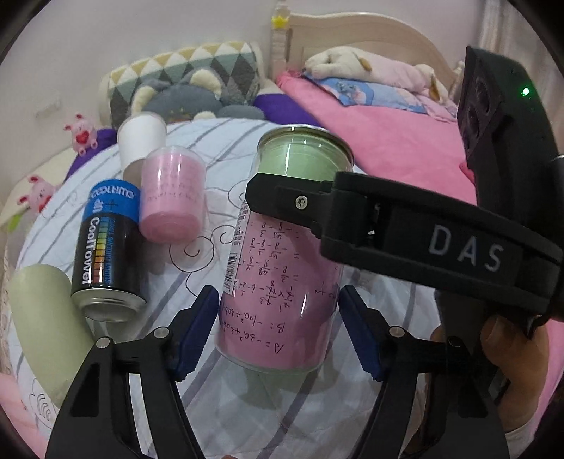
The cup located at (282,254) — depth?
0.099 metres.
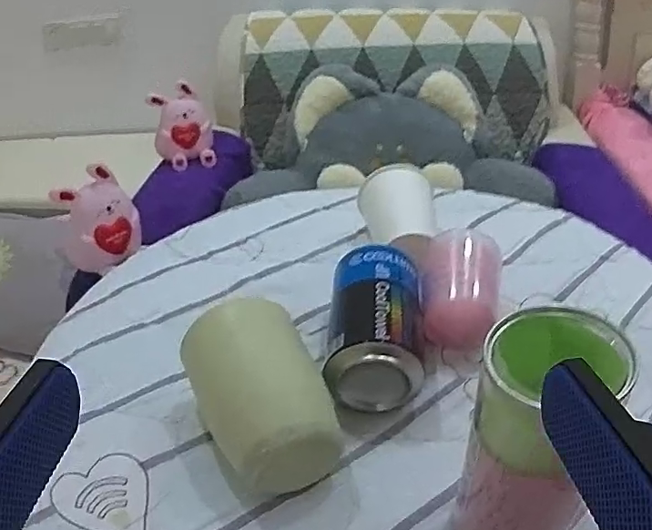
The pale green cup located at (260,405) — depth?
0.292 metres.
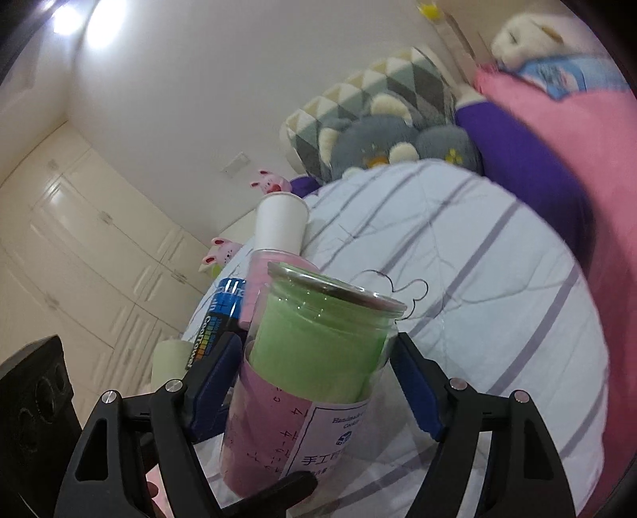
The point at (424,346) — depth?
0.134 metres.
